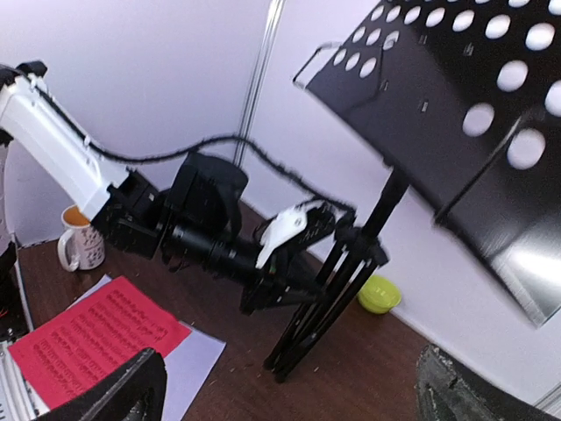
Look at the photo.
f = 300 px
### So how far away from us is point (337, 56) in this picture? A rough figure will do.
36 centimeters

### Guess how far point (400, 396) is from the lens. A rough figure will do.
48 centimeters

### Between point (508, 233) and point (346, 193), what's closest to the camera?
point (508, 233)

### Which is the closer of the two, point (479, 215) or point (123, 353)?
point (479, 215)

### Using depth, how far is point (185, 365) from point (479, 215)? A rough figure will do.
49 centimeters

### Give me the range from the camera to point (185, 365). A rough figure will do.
44 centimeters

